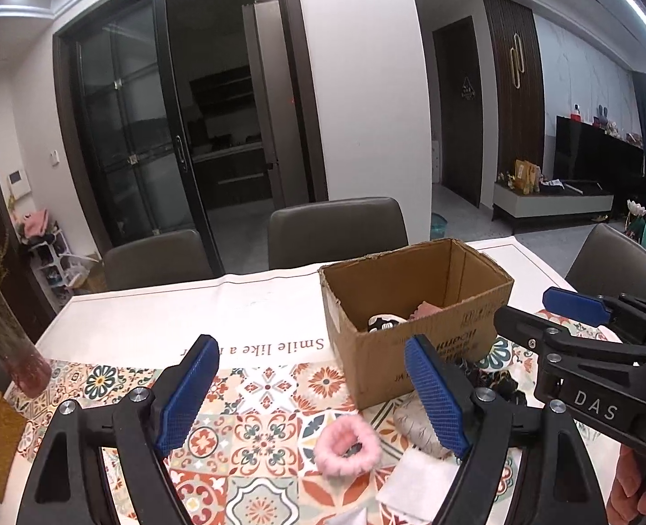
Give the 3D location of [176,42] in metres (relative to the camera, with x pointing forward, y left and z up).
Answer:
(2.276, 1.755, 2.719)

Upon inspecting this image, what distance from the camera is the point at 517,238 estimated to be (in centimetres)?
206.9

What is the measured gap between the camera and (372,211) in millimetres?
736

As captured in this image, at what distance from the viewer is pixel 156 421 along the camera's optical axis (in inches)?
2.44

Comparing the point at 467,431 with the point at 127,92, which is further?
the point at 127,92

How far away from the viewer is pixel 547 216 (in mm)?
1989

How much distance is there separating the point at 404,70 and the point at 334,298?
1.340 meters

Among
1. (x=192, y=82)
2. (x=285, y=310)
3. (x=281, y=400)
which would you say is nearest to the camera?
(x=281, y=400)

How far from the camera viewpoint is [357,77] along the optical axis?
113.9 cm

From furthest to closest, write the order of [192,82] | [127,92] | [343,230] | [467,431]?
[192,82] > [127,92] > [343,230] > [467,431]

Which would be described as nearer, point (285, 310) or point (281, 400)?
point (281, 400)

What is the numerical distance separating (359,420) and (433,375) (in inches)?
9.64

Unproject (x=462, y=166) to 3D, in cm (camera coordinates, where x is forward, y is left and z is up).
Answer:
(285.6, -164.5, 111.5)

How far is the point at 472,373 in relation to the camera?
304 mm

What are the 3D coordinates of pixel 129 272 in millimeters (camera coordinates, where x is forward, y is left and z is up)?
(692, 576, -28)

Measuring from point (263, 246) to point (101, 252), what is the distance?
137.9 centimetres

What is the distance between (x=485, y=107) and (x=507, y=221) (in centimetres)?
114.3

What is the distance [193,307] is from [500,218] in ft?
9.171

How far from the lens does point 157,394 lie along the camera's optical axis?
0.071 metres

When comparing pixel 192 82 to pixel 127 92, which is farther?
pixel 192 82

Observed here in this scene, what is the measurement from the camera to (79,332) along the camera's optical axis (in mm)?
523

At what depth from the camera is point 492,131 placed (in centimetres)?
210.3

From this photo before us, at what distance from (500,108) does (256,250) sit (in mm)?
2587
